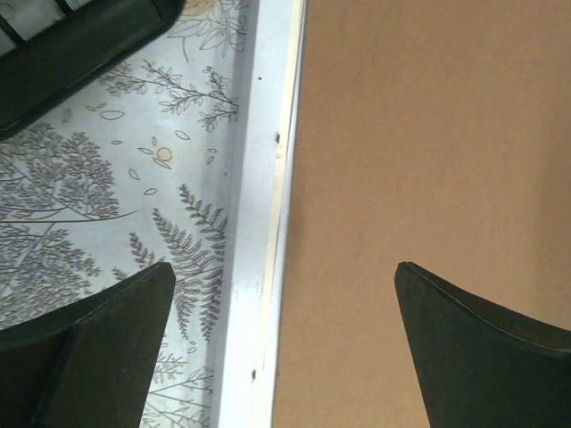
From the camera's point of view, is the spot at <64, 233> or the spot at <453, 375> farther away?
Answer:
the spot at <64, 233>
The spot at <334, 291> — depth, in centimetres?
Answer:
22.5 cm
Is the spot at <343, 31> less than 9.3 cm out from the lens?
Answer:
nope
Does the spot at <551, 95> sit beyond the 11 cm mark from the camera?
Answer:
yep
